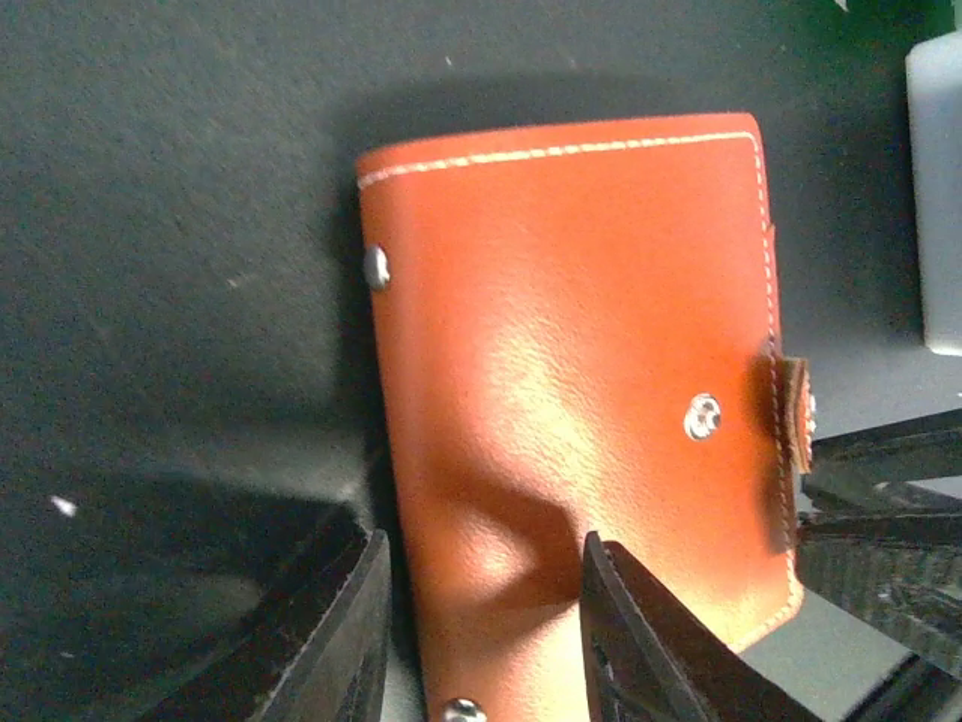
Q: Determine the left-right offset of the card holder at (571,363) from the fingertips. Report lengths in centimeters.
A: right 1.3
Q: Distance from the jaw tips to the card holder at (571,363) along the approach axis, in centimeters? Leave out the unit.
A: 1.1
